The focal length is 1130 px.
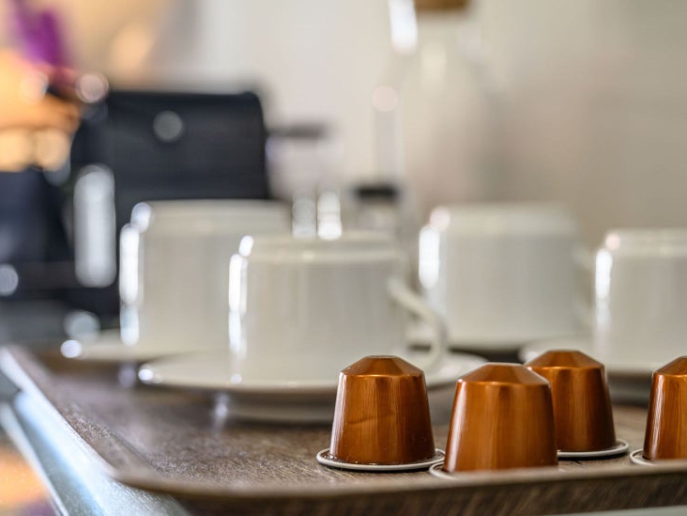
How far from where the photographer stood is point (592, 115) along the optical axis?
3.53ft

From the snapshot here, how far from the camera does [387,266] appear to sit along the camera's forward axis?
0.60 meters

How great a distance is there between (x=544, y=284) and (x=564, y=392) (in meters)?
0.36

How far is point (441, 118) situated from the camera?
3.50ft

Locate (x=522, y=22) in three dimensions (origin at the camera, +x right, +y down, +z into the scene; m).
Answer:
(0.19, -0.25, 1.21)

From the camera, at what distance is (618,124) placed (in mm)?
1031

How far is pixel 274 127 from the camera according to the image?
1.58 meters

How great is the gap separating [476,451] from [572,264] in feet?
1.44

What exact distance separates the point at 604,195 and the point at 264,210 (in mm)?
379

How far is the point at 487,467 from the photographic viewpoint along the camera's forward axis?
0.39 metres

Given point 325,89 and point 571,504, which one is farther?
point 325,89

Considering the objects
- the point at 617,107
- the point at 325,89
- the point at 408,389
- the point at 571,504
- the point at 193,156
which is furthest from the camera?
the point at 325,89

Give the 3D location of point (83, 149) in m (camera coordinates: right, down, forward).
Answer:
(-0.33, -0.14, 1.44)

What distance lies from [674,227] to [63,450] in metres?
0.57

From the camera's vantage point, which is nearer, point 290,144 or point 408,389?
point 408,389

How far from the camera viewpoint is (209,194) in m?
1.42

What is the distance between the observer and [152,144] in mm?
1402

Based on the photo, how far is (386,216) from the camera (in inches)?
42.0

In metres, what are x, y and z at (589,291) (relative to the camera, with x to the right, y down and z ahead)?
(0.23, 0.03, 1.05)

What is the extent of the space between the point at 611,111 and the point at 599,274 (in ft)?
1.43

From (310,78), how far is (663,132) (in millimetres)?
1110

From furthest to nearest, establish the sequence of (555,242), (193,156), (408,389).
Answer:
(193,156) > (555,242) > (408,389)

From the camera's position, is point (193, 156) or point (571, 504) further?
point (193, 156)
